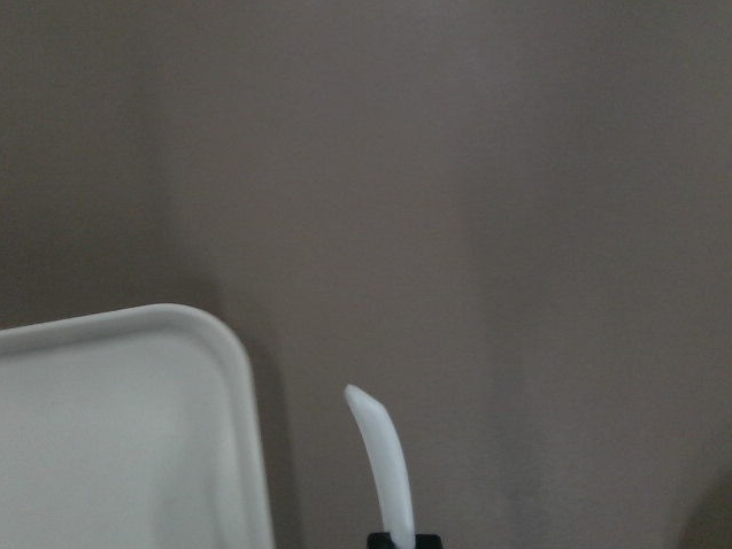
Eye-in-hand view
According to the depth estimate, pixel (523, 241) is 26 cm from the camera.
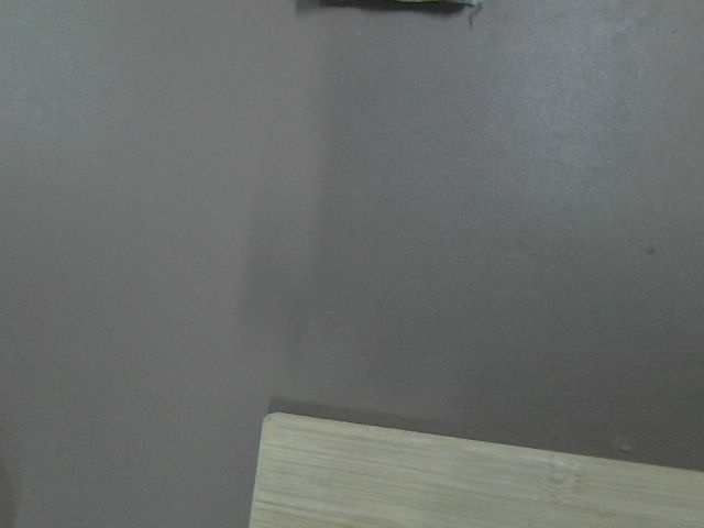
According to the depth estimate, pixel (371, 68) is 30 cm from the camera.
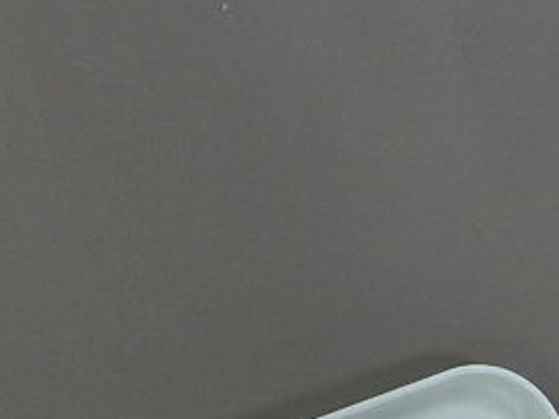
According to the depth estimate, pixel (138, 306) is 33 cm from the camera.
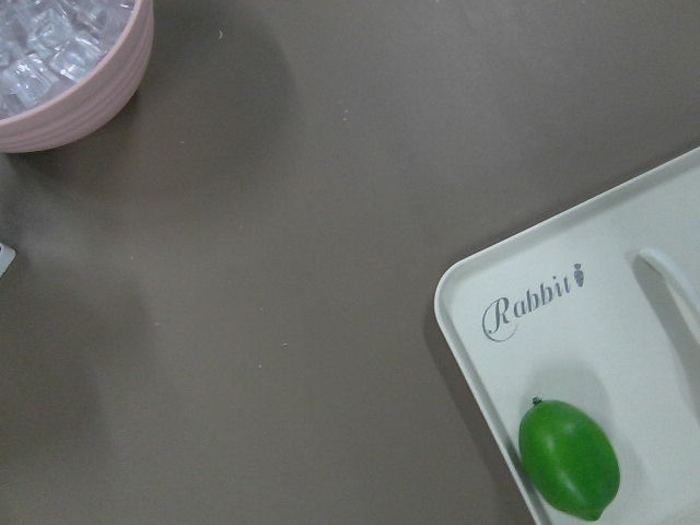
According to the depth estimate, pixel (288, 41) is 41 cm from the camera.
